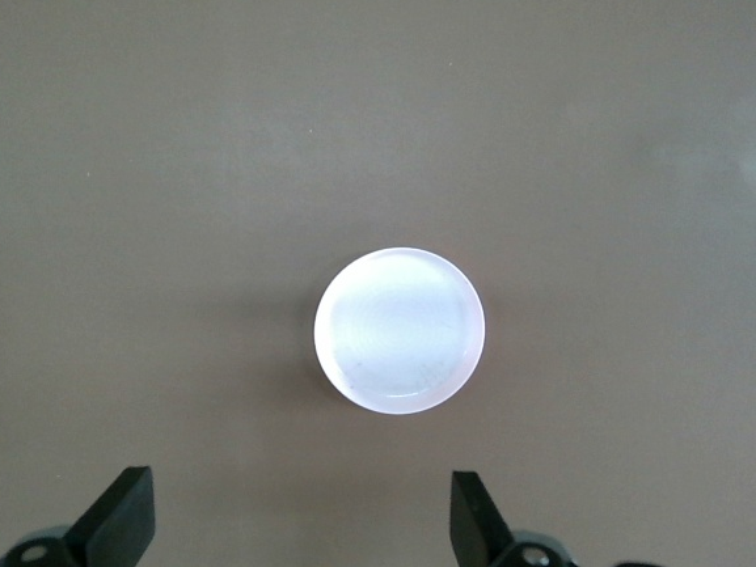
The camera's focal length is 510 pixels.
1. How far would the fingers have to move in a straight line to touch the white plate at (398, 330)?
About 16.0 inches
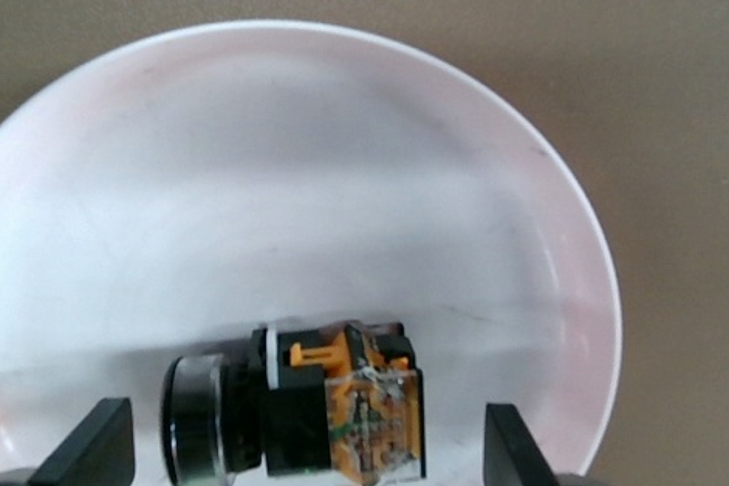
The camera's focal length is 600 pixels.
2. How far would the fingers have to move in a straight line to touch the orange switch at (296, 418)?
About 0.7 inches
